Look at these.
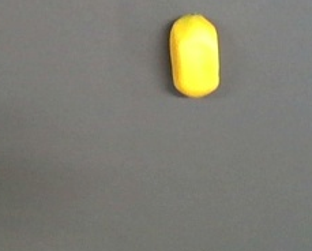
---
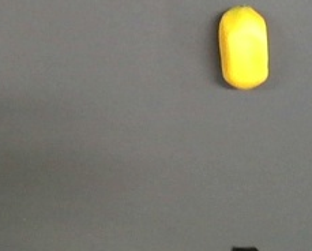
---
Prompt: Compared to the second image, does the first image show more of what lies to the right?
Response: yes

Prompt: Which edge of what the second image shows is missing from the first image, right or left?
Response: left

